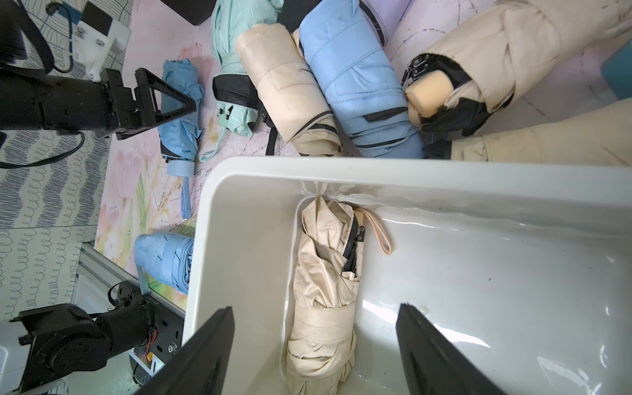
> The gripper must shift which way to line up with the small blue folded umbrella at (179, 133), left or right?
Left
> The gripper must shift which way to line up with the storage box at (376, 169), left or right?
Right
> gripper pushed 5 centimetres where it points... still short of the cream folded umbrella at (325, 267)? Return a boolean.
True
> How far should you strafe to line up with the cream folded umbrella at (325, 267)?
1.0 centimetres right
